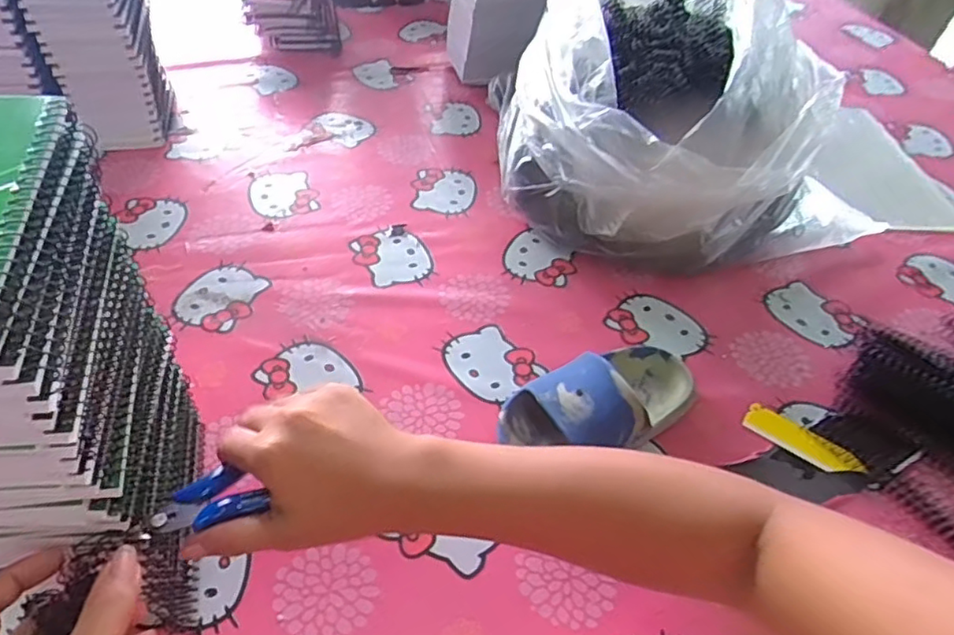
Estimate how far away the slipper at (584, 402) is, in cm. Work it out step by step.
Edge pixels: (505, 401), (693, 401)
Physical span parallel to the image plane ≈ 14.5 cm
Span in pixels = 693 - 505 = 188 px
Focal length ≈ 620 px
Distance from the camera = focal length · physical span / span in pixels = 620 · 14.5 / 188 = 47.8 cm
